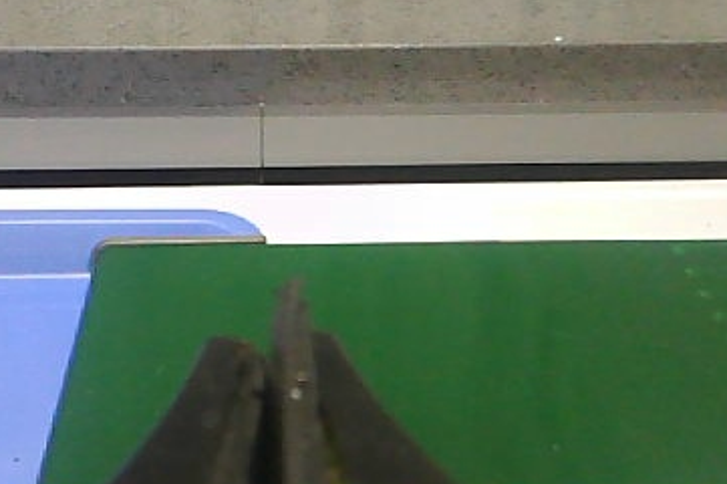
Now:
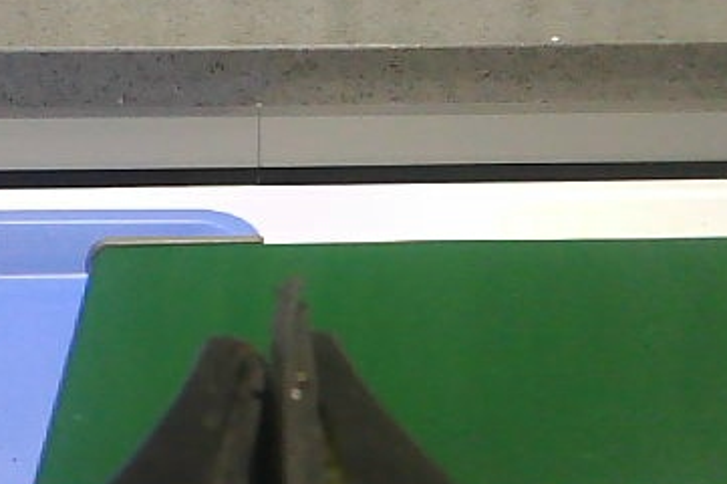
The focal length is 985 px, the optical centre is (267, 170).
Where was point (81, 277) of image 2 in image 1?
[84, 277]
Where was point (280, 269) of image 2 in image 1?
[282, 269]
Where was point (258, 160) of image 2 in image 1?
[261, 160]
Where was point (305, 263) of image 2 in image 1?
[308, 263]
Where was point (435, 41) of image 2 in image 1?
[439, 41]
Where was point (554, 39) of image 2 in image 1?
[558, 39]
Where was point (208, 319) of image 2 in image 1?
[211, 320]
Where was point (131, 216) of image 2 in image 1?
[134, 216]
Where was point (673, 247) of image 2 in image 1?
[677, 247]
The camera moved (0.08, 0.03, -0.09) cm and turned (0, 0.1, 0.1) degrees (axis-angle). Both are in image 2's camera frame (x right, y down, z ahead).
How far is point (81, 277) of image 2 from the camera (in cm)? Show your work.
Match in image 1: (84, 277)
Lens distortion: small
Corrected for the turn = (84, 277) rotated by (0, -0.1, -0.1) degrees = (82, 277)
Parallax in x = 82 - 81 = 1 px, too small to triangulate
Estimated depth ~ 53.6 cm
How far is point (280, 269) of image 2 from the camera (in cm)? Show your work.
Match in image 1: (282, 269)
Lens distortion: small
Corrected for the turn = (282, 269) rotated by (0, -0.1, -0.1) degrees = (280, 269)
Parallax in x = 280 - 280 = 0 px, too small to triangulate
Estimated depth ~ 43.4 cm
